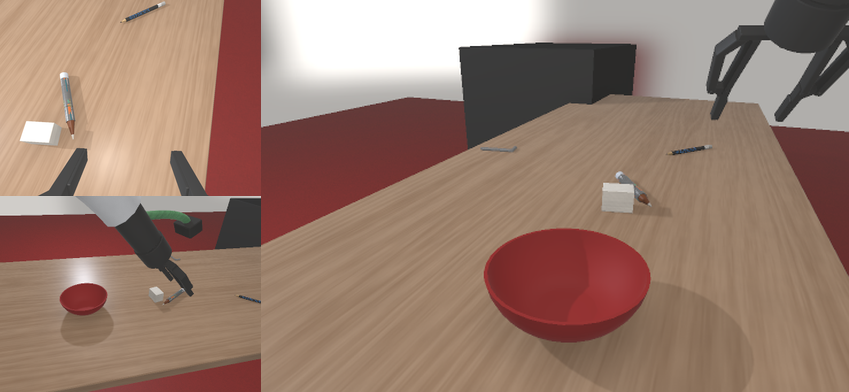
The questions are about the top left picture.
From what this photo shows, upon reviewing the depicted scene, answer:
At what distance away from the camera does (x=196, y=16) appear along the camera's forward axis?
39.5cm

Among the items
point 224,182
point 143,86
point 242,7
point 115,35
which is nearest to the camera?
point 143,86

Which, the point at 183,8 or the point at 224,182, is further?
the point at 224,182

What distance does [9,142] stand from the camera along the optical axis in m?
0.266

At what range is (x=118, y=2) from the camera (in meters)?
0.411

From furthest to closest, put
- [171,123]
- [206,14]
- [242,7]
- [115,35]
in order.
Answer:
[242,7]
[206,14]
[115,35]
[171,123]

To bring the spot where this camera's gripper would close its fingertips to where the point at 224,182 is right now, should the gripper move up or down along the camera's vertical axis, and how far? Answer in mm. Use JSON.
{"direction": "down", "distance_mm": 438}

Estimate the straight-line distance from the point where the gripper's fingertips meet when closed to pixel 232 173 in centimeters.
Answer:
108.3

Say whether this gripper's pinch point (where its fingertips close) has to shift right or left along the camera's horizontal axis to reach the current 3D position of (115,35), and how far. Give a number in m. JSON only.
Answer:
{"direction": "left", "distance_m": 0.034}

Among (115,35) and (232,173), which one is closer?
(115,35)

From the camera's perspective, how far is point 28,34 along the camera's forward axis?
364mm

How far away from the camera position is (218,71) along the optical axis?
1223 mm

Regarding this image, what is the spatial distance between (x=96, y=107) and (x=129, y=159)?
0.352 feet

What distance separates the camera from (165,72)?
32.6 centimetres

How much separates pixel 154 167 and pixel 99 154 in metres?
0.091

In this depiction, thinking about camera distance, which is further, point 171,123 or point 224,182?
point 224,182

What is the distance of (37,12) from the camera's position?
0.393 meters

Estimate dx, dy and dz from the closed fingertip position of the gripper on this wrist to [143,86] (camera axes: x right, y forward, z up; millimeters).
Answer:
(26, 189, 67)

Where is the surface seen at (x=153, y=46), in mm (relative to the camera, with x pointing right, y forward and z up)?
(52, 354, 113)

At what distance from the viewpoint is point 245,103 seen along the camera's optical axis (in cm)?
111.9

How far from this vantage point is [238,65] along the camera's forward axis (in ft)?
4.102

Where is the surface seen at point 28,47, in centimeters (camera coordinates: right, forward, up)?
(-22.2, 34.8, 10.9)

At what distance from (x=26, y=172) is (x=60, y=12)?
0.357m

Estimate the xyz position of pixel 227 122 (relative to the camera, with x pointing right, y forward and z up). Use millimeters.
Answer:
(643, 1059, -164)

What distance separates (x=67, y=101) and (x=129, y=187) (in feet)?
0.571

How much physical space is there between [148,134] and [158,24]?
0.265m

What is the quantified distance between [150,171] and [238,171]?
0.971 meters
